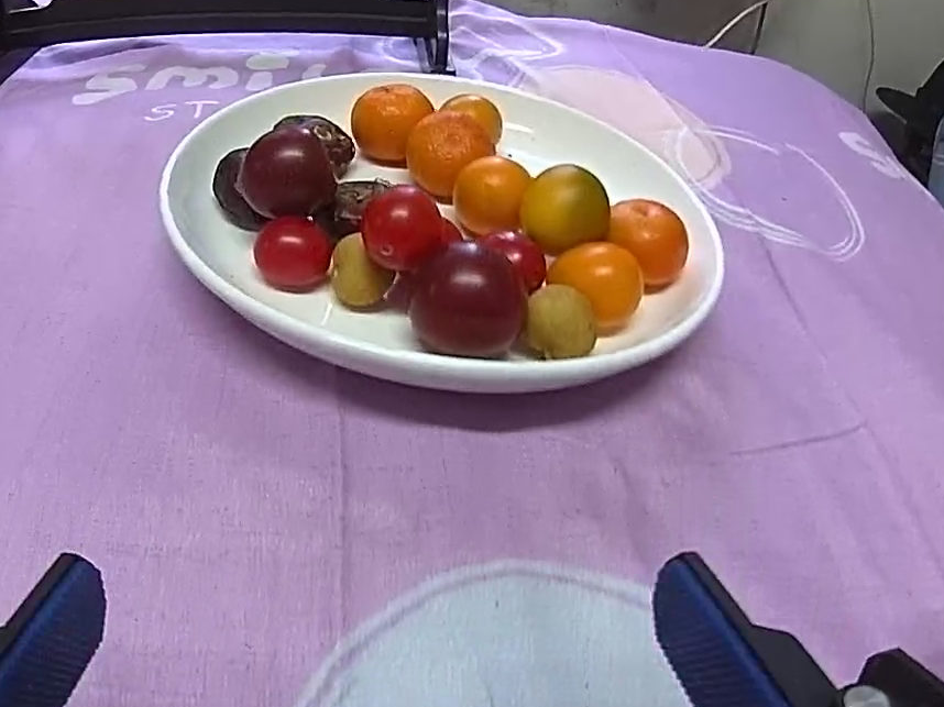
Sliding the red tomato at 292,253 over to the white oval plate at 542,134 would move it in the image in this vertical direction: up.
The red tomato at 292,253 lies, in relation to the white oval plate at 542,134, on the left side of it in the image.
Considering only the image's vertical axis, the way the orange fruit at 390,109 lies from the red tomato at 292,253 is up.
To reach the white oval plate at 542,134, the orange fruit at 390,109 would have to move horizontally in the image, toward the right.
